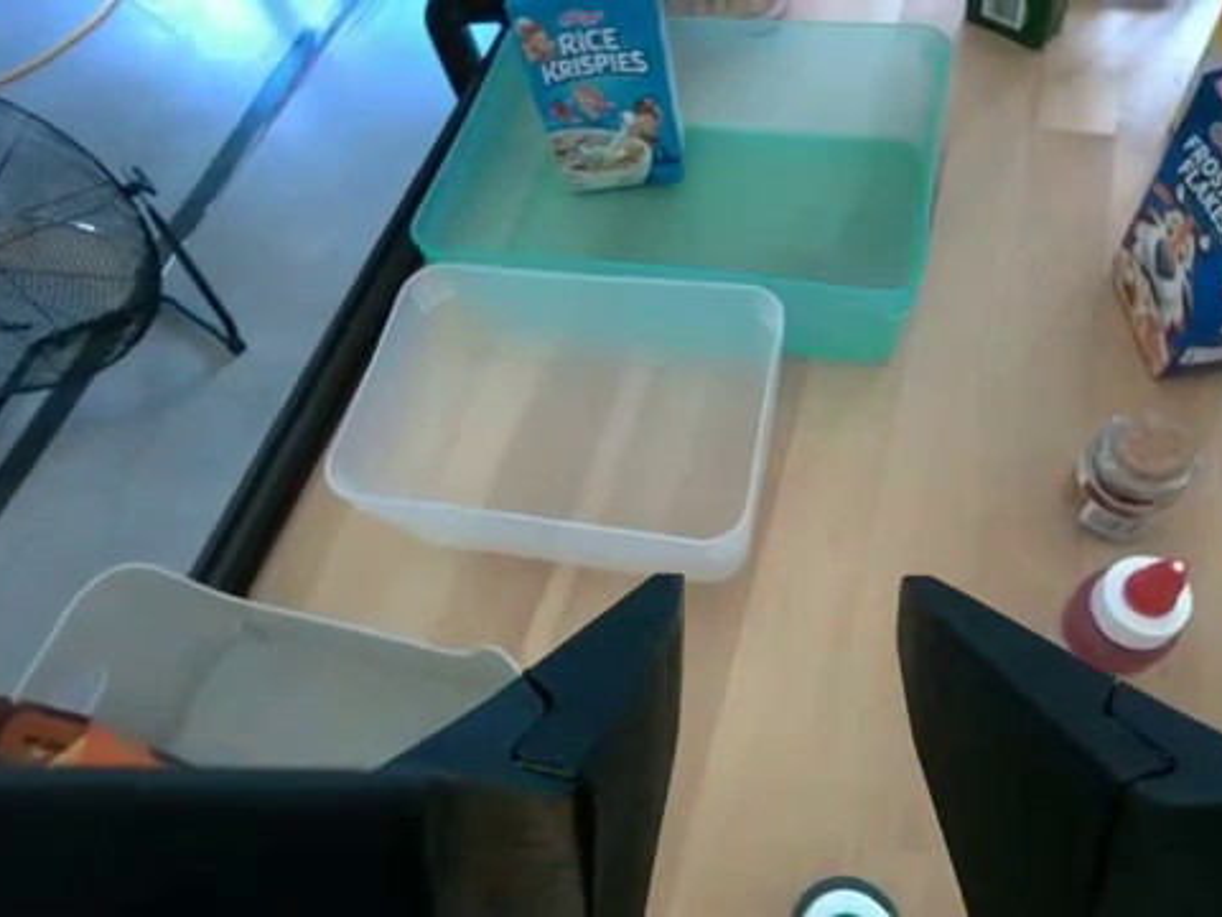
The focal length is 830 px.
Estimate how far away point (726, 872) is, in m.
0.323
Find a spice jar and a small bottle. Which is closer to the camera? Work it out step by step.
Spice jar: at (1139, 462), depth ≈ 32.4 cm
Small bottle: at (1126, 612), depth ≈ 26.0 cm
Comparison: 26.0 < 32.4
Closer: small bottle
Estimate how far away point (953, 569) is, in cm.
37.0
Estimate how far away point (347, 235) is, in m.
1.712
